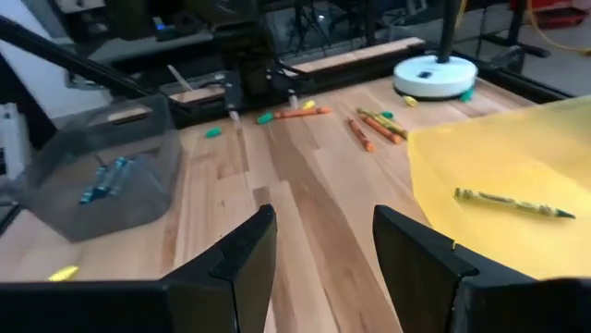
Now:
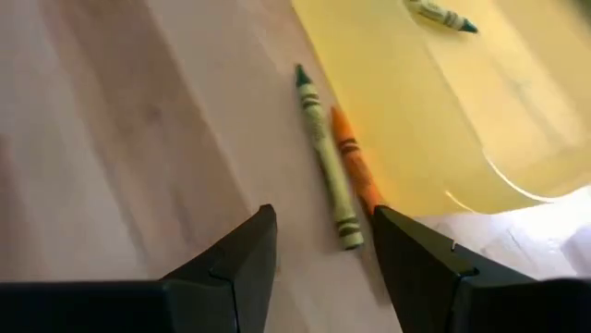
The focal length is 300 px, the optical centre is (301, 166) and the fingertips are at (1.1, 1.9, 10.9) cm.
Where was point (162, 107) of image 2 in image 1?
[352, 269]
